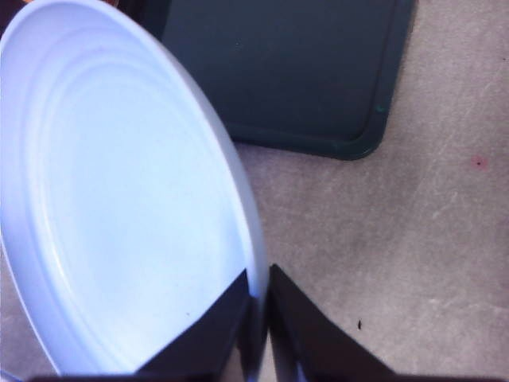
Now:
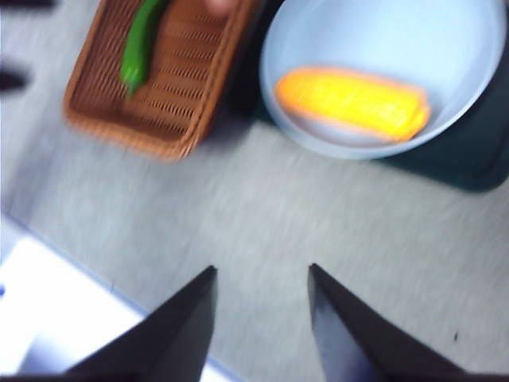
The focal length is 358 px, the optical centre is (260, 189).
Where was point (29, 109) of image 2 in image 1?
out of view
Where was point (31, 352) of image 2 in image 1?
out of view
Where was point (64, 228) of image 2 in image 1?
out of view
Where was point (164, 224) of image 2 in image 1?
hidden
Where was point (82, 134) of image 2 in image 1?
out of view
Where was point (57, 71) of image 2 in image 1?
out of view
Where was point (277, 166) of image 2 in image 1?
hidden
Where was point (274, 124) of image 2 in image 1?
hidden
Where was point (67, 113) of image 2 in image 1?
out of view
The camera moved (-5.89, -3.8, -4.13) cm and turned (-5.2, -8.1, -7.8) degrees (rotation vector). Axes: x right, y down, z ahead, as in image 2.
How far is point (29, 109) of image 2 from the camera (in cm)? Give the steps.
Same point in image 1: out of view, so can't triangulate
Depth by eye ≈ 53.6 cm
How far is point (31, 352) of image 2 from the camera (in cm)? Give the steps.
Same point in image 1: out of view, so can't triangulate
Depth by eye ≈ 44.6 cm
